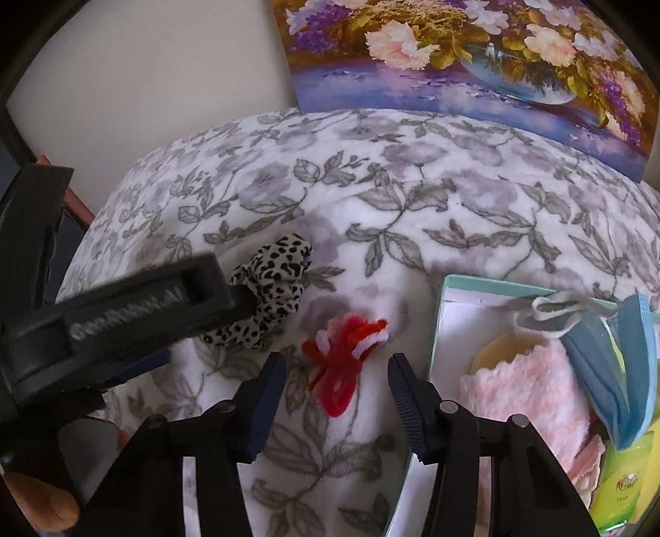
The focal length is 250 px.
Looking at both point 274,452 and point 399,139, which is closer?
point 274,452

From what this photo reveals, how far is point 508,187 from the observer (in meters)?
0.168

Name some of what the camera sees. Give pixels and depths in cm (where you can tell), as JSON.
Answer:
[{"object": "teal-rimmed box", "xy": [437, 314], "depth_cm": 12.6}, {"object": "blue face mask", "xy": [610, 367]}, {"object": "pink fluffy cloth", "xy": [524, 380], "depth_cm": 8.6}, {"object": "red pipe-cleaner bow", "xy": [342, 363], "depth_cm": 12.9}, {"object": "floral blanket", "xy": [412, 198], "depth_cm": 18.3}]

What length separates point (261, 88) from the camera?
1.070 feet

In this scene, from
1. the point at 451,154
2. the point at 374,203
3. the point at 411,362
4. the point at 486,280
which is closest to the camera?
the point at 486,280

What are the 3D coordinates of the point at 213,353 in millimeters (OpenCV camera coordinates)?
(-90, 46, 169)

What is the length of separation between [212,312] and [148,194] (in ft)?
1.320

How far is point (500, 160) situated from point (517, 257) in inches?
4.93

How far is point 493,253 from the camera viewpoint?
0.520ft

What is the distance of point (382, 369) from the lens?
143mm

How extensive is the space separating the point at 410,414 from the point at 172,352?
0.617ft

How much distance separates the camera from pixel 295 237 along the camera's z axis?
141 millimetres

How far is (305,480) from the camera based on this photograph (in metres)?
0.121

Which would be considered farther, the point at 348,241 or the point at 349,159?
the point at 349,159

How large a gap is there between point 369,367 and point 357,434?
0.041 meters

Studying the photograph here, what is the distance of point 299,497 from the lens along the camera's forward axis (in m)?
0.116

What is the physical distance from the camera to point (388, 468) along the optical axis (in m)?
0.117

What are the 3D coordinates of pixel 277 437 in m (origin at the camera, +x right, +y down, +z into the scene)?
(-0.035, 0.091, 0.136)
